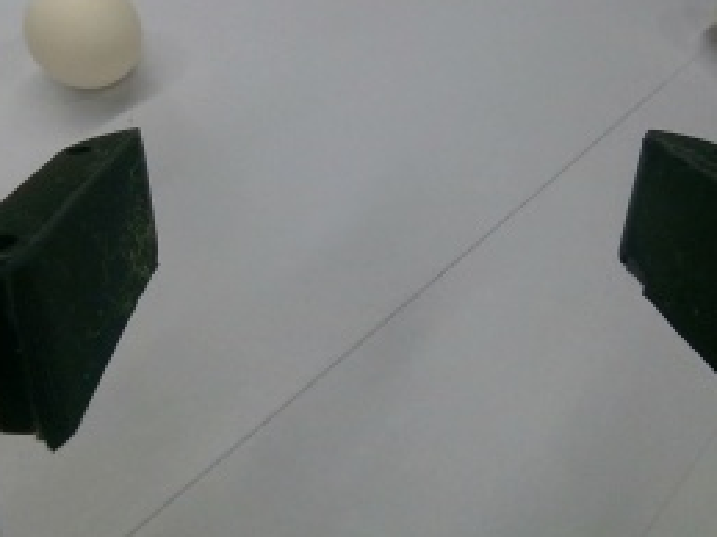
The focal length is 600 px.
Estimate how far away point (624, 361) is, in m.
0.191
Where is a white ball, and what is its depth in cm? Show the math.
Pixel: (84, 34)
Endpoints: (26, 31), (139, 31)
Size in pixels = 139 − 26 = 113 px
Real size ≈ 3.7 cm
Depth = focal length × real size / size in pixels = 600 × 3.7 / 113 = 19.6 cm
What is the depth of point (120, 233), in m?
0.091
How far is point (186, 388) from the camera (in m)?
0.171
